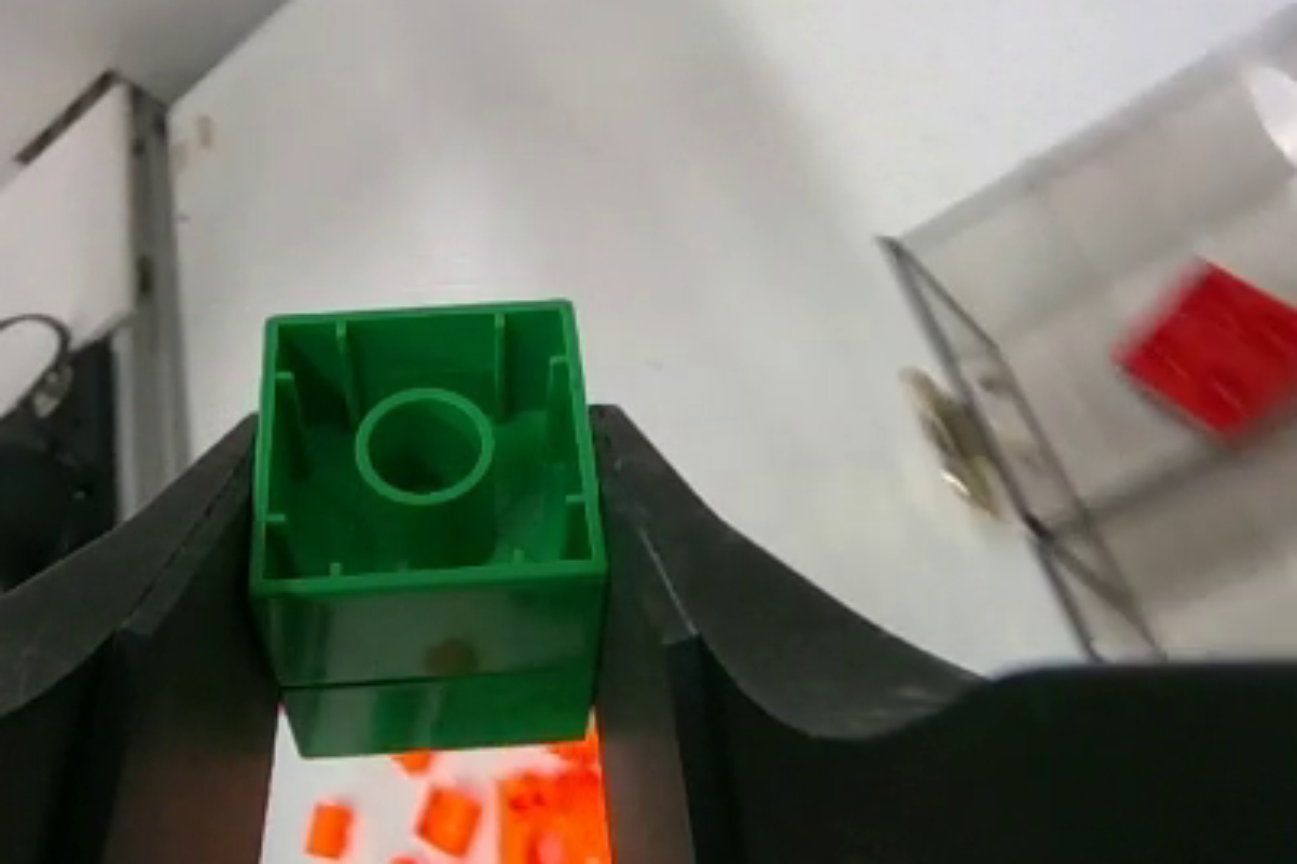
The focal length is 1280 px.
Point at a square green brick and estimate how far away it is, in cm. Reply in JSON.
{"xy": [428, 529], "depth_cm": 12.0}
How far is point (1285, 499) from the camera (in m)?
0.281
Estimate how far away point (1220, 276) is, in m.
0.292
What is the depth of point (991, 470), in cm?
30.4
